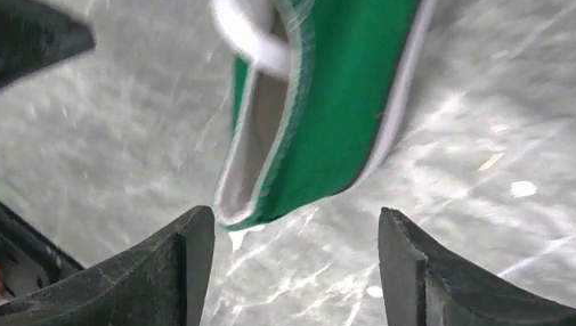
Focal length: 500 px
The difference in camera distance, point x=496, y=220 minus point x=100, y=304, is 14 cm.
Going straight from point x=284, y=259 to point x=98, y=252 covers 16 cm.
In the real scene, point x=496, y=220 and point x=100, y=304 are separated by 18 cm, point to point.
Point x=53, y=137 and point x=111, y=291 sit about 30 cm from each other.
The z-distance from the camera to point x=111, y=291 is 9 cm.
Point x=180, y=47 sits 27 cm from the camera.
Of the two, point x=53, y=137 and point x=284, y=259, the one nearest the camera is point x=284, y=259.
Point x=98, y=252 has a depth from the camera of 37 cm.
